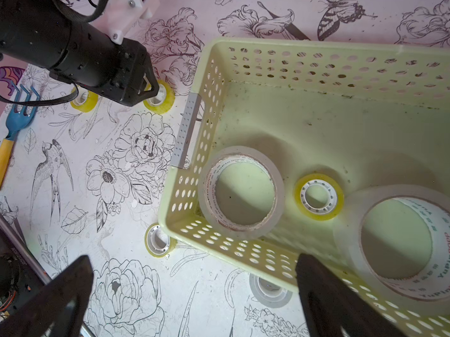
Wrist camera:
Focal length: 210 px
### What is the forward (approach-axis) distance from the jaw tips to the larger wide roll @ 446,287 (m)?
0.053 metres

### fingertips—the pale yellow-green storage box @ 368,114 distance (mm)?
272 millimetres

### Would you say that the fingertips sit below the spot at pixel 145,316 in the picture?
no

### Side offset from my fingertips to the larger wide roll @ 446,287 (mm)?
right 214 millimetres

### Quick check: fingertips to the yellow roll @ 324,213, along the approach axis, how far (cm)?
11.9 centimetres

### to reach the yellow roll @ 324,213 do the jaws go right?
yes

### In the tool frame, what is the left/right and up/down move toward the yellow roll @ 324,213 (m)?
right 0.141 metres, down 0.078 metres

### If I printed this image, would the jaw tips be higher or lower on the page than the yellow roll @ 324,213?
lower

